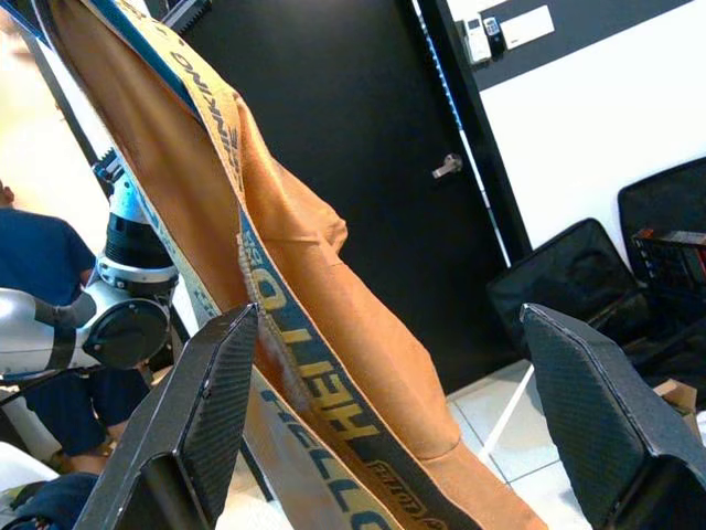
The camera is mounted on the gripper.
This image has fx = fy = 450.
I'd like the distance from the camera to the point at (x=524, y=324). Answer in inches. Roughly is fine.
about 5 in
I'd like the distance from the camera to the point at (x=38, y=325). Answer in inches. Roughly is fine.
about 14 in
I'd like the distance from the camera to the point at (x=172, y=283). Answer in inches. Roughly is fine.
about 17 in
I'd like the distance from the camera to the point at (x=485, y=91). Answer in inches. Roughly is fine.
about 49 in
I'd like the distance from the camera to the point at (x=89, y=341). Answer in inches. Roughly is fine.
about 15 in
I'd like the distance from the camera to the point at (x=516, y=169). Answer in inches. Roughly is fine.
about 51 in
